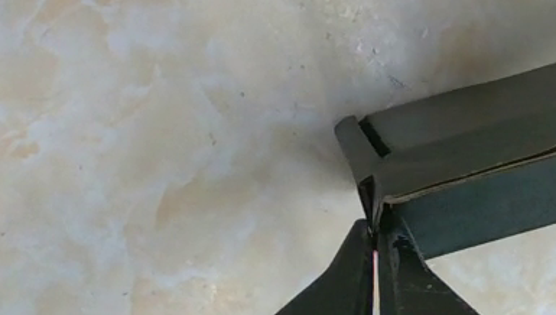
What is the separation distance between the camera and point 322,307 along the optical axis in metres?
0.092

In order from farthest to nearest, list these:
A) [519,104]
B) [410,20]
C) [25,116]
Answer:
[410,20]
[25,116]
[519,104]

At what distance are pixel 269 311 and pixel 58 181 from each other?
0.268 feet

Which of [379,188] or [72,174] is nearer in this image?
[379,188]

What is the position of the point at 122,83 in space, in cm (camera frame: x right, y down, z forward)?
(-4.8, -2.3, 20.6)

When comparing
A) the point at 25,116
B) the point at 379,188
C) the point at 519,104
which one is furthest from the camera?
the point at 25,116

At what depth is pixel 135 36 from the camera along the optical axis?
0.672ft

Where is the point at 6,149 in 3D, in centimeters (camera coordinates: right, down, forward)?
(-8.0, -0.2, 20.1)

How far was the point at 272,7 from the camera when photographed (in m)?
0.213

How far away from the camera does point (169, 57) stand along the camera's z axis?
0.683ft

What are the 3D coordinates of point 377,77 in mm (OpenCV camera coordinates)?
(37, -29, 225)

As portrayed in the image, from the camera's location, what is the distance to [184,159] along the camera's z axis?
0.697 feet

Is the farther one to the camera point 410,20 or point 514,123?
point 410,20

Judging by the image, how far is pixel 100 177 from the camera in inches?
8.17

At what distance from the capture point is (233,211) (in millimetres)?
218

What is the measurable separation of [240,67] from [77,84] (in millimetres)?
50

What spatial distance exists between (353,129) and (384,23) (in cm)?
4.6

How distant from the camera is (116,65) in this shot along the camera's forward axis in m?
0.205

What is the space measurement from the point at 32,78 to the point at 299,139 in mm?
85

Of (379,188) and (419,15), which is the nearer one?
(379,188)

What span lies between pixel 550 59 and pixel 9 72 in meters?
0.194

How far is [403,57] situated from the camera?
22.6 cm

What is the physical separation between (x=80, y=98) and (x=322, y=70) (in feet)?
0.258
